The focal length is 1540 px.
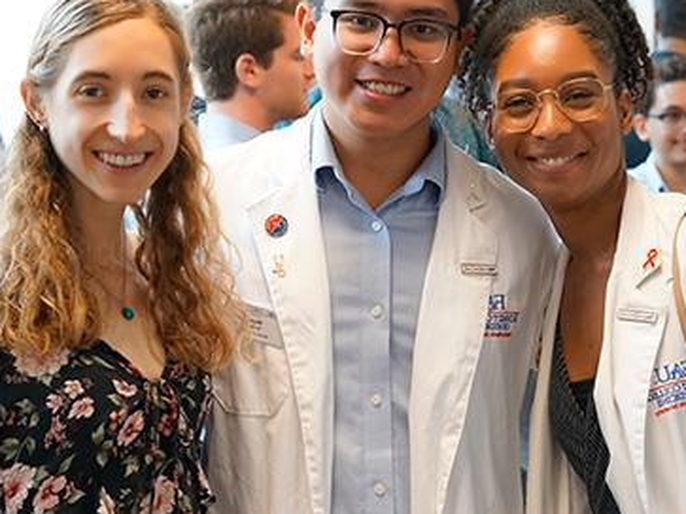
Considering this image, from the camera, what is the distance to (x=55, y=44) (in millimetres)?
2150

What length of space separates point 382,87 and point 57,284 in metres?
0.58

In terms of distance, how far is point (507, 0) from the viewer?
97.0 inches

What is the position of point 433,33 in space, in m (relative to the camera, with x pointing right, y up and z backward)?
(0.14, 0.34, -2.35)

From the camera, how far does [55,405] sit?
6.69ft

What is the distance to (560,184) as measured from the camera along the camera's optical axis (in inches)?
93.4

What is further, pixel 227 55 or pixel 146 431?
pixel 227 55

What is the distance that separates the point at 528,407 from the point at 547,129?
0.48m

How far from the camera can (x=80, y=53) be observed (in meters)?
2.13

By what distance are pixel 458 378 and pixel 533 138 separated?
1.27 feet

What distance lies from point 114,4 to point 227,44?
230 cm

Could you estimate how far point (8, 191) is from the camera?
2.17 m

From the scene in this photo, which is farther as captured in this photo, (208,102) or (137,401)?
(208,102)

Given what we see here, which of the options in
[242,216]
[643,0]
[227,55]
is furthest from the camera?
[643,0]

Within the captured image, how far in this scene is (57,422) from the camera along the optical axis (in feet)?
6.68

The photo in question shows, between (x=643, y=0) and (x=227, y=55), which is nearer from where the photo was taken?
(x=227, y=55)

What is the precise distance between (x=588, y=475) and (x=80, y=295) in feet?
2.76

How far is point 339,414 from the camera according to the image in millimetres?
2321

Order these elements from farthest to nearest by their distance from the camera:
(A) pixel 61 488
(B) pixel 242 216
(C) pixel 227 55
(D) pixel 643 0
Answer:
(D) pixel 643 0 > (C) pixel 227 55 > (B) pixel 242 216 > (A) pixel 61 488

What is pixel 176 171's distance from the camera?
2.34 m

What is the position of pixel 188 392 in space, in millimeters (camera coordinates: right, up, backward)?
(-222, -194, -2213)

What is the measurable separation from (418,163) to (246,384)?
464mm

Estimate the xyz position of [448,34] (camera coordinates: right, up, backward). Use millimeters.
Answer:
(162, 341, -2356)
